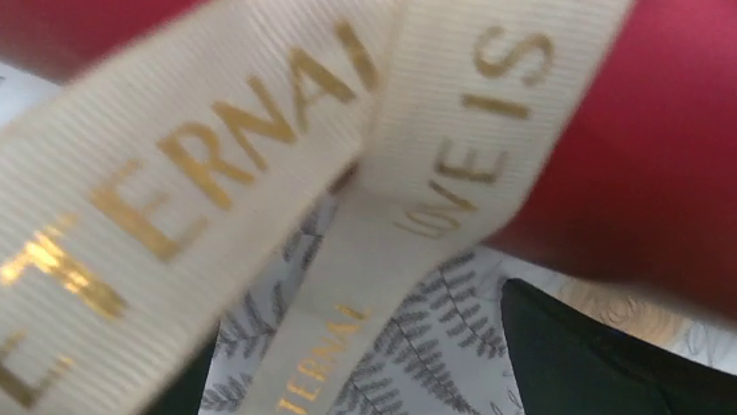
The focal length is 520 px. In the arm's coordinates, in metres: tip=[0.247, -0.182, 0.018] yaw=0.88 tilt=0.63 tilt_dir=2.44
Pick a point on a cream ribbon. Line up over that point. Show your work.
Cream ribbon: at (128, 206)
Going straight down, the gripper lands at: (359, 287)
Offset right in the picture ≈ -0.024 m
Offset up in the picture ≈ 0.042 m
Picture right, in the arm's axes = (cos(yaw), sin(yaw)) = (cos(0.88), sin(0.88)) = (0.637, 0.771)
Picture up, in the arm's axes = (-sin(yaw), cos(yaw)) = (-0.771, 0.637)
Move = offset right × picture right + offset up × picture up = -0.024 × (0.637, 0.771) + 0.042 × (-0.771, 0.637) = (-0.048, 0.008) m
Goal = tip + move = (0.247, -0.182) + (-0.048, 0.008) = (0.199, -0.174) m
Distance to move = √((-0.048)² + 0.008²) = 0.049 m
Lined up to begin with (within 0.02 m)? 0.049 ≥ 0.02, so no
